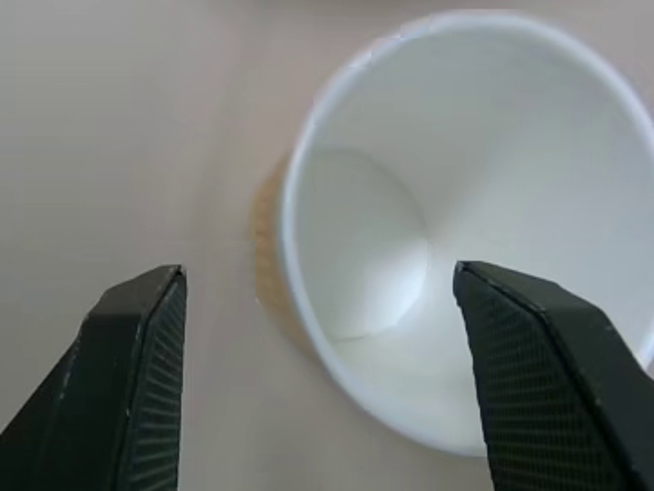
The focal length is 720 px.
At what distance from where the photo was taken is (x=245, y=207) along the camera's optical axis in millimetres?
200

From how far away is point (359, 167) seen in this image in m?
0.208

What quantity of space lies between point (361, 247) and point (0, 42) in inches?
4.48

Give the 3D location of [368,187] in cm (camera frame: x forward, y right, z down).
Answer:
(20.8, 1.2, -1.7)

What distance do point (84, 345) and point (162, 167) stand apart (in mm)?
127

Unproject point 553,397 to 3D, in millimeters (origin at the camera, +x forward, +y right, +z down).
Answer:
(76, 23, 15)

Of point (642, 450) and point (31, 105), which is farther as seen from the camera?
point (31, 105)

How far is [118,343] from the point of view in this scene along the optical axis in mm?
73

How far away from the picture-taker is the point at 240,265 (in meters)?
0.199

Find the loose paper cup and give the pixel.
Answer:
[491,232]

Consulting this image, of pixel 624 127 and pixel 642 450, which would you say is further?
pixel 624 127

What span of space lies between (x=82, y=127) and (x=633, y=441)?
16.0cm

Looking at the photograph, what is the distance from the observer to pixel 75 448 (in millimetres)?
62

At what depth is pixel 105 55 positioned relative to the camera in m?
0.189

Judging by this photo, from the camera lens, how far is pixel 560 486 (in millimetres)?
74

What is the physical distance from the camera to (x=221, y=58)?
19.8 cm
